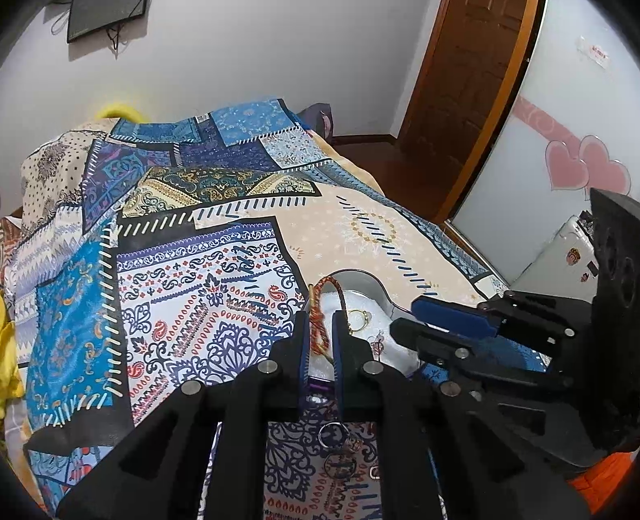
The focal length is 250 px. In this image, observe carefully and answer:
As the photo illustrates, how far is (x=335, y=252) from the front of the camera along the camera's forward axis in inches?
9.86

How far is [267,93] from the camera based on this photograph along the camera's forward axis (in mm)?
1172

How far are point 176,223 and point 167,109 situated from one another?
1.178 metres

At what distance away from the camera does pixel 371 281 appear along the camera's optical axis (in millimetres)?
196

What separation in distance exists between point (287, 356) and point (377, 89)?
6.533 feet

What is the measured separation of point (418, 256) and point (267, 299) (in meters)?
0.164

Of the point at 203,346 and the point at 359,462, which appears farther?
the point at 203,346

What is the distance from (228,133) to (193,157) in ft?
0.392

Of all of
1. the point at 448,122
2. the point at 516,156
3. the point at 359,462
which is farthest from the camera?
the point at 448,122

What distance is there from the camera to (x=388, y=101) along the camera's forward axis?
5.472 ft

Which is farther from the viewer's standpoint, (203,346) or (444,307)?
(203,346)

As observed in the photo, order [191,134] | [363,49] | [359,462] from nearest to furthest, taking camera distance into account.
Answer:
[359,462] < [191,134] < [363,49]

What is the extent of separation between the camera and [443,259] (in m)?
0.265

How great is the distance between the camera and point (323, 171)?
1.636ft

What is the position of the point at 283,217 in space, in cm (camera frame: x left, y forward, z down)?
(3.9, 26.5, -4.5)

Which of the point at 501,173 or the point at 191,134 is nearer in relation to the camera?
the point at 191,134

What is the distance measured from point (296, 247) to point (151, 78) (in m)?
1.239

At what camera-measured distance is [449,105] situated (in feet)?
4.551

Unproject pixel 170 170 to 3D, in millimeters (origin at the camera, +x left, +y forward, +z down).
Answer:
(182, 252, -108)

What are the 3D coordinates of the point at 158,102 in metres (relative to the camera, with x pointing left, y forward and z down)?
(0.797, 0.855, -0.764)

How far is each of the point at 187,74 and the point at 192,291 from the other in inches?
49.27

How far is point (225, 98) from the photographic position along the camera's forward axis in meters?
1.058

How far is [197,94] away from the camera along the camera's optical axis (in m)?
0.955
